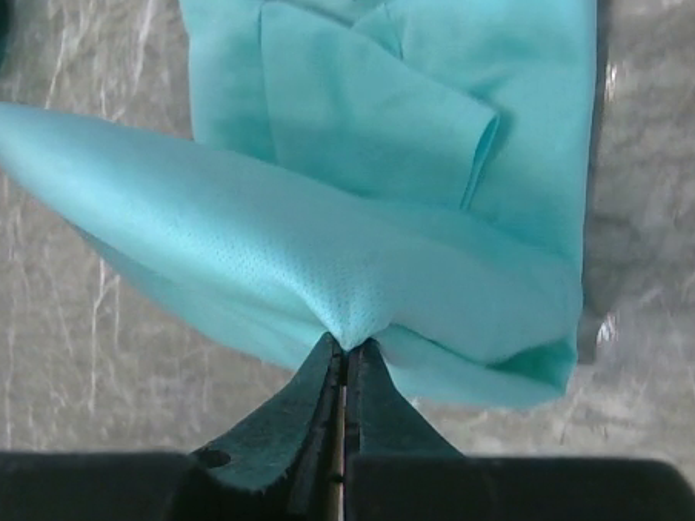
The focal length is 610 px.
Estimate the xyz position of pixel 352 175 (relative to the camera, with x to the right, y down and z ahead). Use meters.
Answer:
(0.003, -0.043, 0.305)

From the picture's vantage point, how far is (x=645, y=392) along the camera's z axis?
25.3 cm

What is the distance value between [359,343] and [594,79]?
0.168 metres

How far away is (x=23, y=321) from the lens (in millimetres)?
574

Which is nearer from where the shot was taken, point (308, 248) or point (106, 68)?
point (308, 248)

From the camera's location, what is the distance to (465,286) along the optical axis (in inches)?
7.14

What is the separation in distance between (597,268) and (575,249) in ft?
0.045

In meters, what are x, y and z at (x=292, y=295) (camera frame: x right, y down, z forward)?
(-0.013, 0.008, 0.146)

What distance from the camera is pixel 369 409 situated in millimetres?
93

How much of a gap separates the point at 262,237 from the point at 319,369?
5.1 cm

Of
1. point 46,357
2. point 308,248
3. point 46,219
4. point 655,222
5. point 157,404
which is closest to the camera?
point 308,248

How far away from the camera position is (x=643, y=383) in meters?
0.253

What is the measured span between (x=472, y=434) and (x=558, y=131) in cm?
15.7

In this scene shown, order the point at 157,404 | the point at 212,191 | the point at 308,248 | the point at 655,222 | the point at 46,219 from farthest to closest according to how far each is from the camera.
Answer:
the point at 46,219
the point at 157,404
the point at 655,222
the point at 212,191
the point at 308,248

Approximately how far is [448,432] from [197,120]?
0.226m

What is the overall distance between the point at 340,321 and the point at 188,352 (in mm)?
323

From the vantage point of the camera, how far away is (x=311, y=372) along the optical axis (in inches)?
4.42

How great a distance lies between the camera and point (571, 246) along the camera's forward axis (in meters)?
0.252

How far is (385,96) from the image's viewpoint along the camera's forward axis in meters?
0.287

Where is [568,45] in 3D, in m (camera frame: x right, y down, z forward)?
(0.087, -0.085, 0.236)

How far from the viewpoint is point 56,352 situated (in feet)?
1.802

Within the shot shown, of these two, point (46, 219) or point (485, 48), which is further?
point (46, 219)

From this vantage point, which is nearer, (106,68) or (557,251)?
(557,251)
